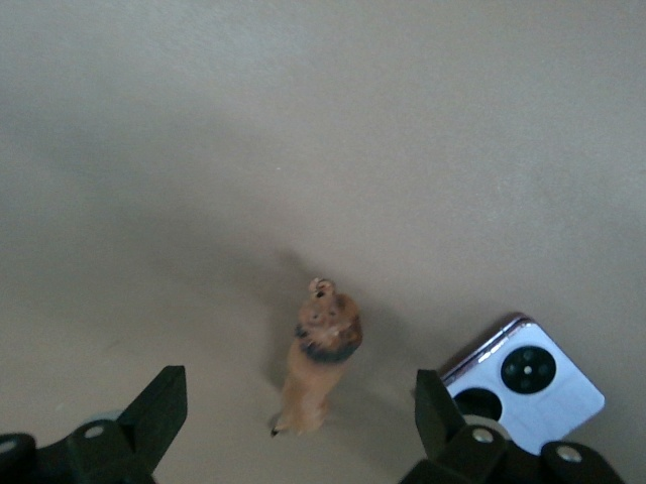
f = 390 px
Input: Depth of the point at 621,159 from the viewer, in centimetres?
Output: approx. 21.9cm
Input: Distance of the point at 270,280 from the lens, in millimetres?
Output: approx. 247mm
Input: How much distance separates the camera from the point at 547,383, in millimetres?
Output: approx. 234mm
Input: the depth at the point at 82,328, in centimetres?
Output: approx. 26.2cm
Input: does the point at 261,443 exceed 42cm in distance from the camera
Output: no
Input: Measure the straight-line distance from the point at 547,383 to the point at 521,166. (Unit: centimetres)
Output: approx. 13.1cm
